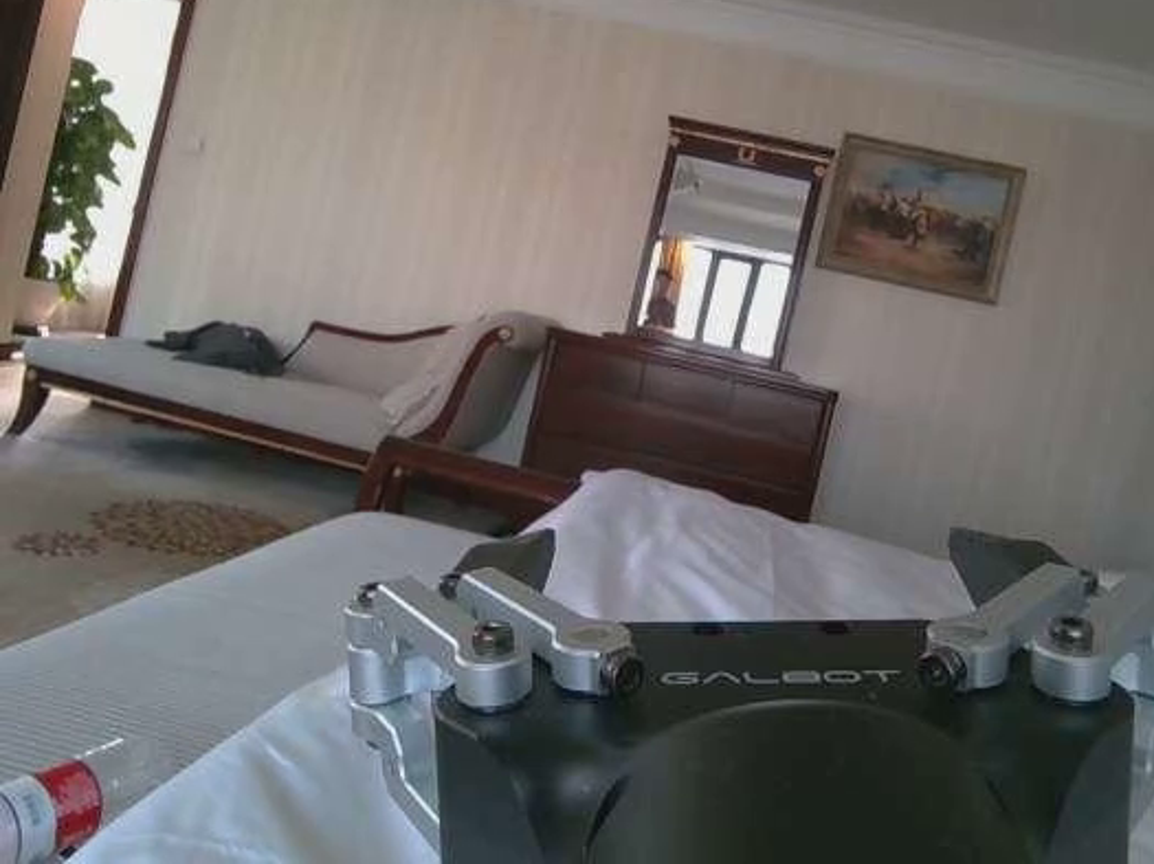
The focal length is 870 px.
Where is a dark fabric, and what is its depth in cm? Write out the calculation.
Location: (227, 346)
Opposite edges: (165, 334), (277, 355)
Span in pixels = sqrt((277 - 165)^2 + (355 - 334)^2) = 114 px
True span ≈ 45.9 cm
Distance from the camera = focal length * true span / span in pixels = 870 * 45.9 / 114 = 350.3 cm
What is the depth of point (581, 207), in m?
3.798
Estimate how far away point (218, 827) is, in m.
0.460
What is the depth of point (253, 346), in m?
3.564
